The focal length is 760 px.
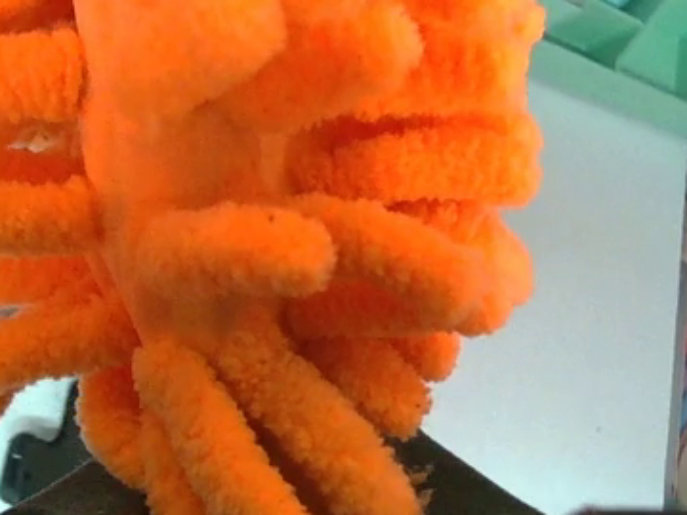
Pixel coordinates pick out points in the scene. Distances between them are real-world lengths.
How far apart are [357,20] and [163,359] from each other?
3.8 cm

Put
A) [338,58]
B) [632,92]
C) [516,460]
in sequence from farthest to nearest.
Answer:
[632,92] > [516,460] > [338,58]

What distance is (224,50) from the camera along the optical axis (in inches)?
2.51

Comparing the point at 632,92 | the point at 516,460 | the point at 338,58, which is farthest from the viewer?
the point at 632,92

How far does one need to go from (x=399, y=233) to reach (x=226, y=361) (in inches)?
0.86

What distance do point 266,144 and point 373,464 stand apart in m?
0.034

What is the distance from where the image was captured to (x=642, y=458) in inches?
23.58

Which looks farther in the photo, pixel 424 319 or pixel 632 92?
pixel 632 92

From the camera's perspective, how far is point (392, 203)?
0.265ft

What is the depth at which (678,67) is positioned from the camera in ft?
1.972

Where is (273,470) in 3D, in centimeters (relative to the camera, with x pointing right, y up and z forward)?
(-0.7, -2.1, 7.5)

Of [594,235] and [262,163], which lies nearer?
[262,163]

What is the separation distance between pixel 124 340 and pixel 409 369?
0.032 meters

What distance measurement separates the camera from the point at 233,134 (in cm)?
7.3

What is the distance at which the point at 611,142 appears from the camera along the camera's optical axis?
1.990 feet

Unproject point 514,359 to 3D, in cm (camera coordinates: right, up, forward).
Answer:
(12.0, -7.3, 54.2)

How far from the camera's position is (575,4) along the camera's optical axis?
18.42 inches

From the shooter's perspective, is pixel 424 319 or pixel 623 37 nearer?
pixel 424 319

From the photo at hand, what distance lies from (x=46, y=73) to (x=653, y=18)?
53.7 centimetres

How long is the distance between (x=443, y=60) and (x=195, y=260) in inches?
1.27

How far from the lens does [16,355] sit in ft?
0.262

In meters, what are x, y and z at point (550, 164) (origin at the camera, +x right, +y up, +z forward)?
(0.152, 0.068, 0.572)

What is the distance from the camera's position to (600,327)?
0.586 m
